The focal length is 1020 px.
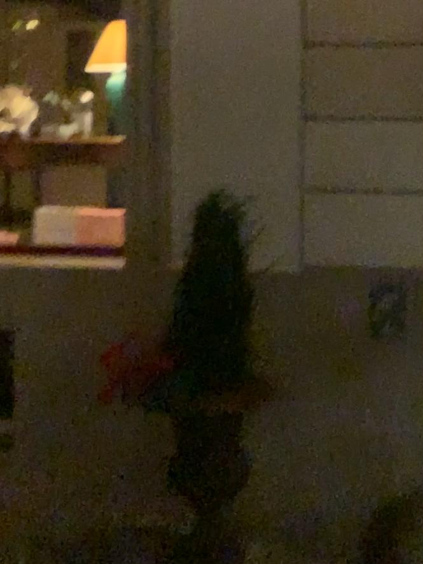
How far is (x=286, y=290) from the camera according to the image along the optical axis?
14.6 feet

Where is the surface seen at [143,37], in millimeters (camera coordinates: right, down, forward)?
(-307, -1080, 4499)

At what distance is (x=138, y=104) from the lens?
457 centimetres

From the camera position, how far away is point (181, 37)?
14.6 ft

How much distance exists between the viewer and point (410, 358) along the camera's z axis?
4.34 metres

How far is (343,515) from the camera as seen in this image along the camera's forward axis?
456 cm

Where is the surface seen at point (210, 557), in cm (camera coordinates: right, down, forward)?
(0, 108, 425)

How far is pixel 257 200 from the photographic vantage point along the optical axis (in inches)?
176

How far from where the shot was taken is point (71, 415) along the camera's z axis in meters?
4.84

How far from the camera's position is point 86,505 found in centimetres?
466

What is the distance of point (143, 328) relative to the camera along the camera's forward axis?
186 inches

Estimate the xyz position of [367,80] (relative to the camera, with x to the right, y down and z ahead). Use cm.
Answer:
(66, -85, 426)
